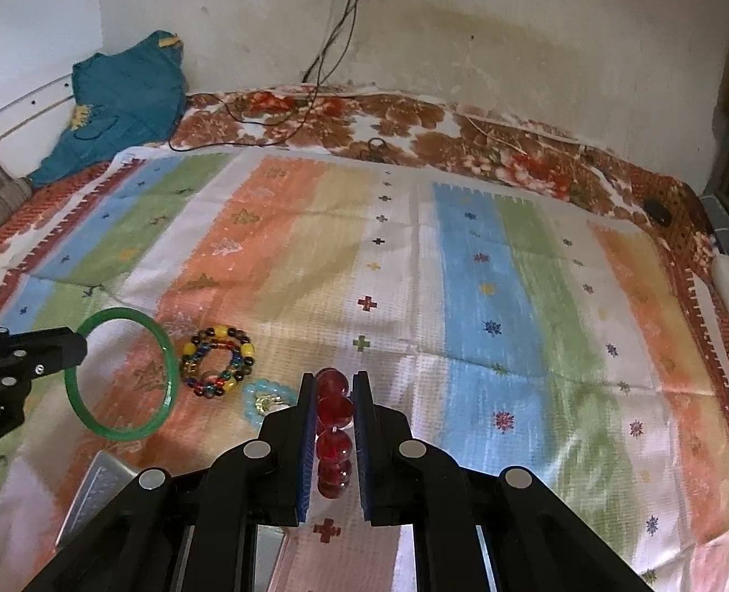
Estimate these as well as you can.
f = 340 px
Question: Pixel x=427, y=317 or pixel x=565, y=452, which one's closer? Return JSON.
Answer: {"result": "pixel x=565, y=452"}

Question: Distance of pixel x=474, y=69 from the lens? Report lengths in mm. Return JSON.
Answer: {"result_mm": 706}

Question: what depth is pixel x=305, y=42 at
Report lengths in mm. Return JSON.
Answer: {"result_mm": 722}

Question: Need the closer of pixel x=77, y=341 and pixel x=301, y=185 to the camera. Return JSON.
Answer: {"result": "pixel x=77, y=341"}

